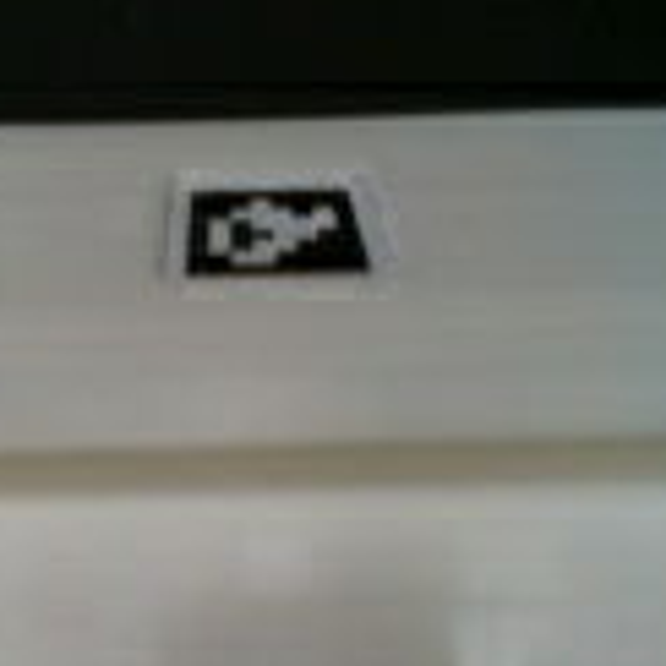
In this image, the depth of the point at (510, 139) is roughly 0.126 m.
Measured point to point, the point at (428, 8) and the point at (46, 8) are 0.055 m apart.
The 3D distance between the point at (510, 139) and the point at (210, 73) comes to 0.043 m.
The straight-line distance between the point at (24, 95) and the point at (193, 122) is 0.025 m.
